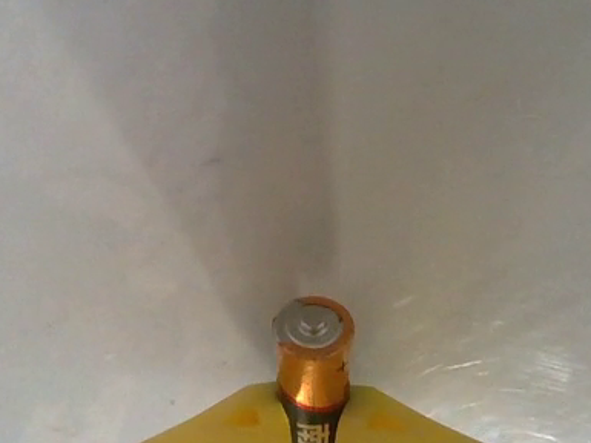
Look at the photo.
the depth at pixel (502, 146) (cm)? Roughly 6.7 centimetres from the viewpoint.
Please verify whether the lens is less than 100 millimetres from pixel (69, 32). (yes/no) yes
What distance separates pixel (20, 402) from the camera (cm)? Roughly 11.8 centimetres from the viewpoint.
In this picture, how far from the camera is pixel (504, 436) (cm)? It's roughly 10.2 centimetres from the lens.
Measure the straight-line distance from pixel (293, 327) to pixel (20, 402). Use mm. roughly 69 millimetres
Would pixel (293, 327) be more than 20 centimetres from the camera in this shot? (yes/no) no
